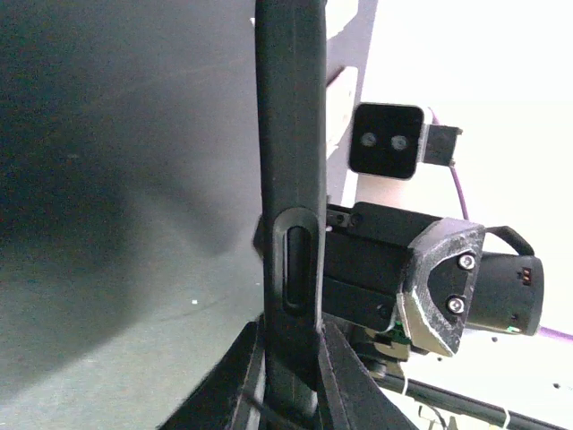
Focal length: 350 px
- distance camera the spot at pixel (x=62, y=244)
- About 4.2 inches.
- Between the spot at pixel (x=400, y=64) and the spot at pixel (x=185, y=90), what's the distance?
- About 25.9 inches.
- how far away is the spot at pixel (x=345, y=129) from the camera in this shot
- About 19.7 inches.
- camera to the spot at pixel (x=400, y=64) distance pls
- About 27.3 inches.
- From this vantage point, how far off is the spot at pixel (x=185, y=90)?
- About 5.8 inches.
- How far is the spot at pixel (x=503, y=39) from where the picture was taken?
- About 25.1 inches.
